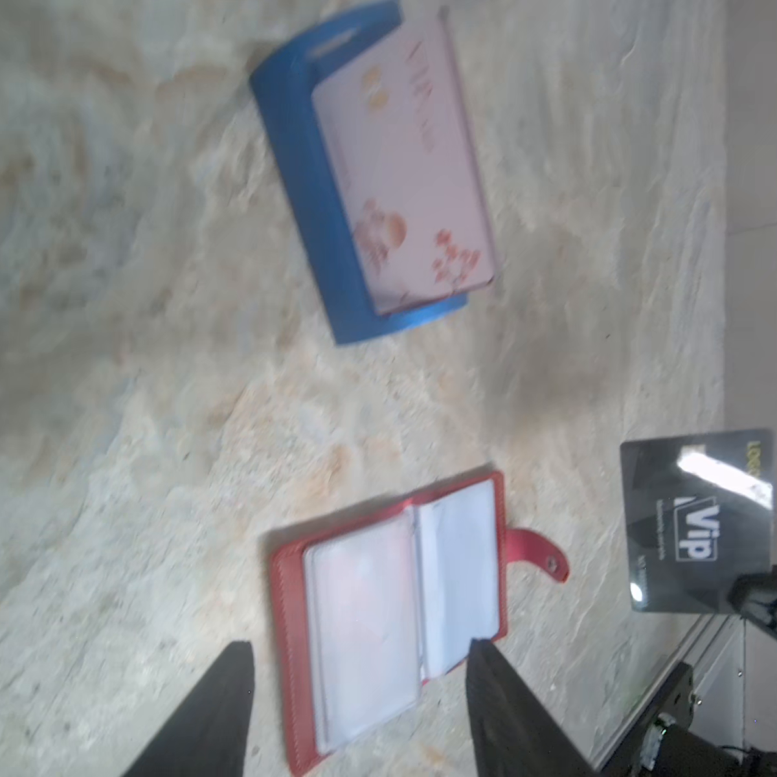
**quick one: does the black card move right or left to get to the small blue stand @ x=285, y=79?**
left

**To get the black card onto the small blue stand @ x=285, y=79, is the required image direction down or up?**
up

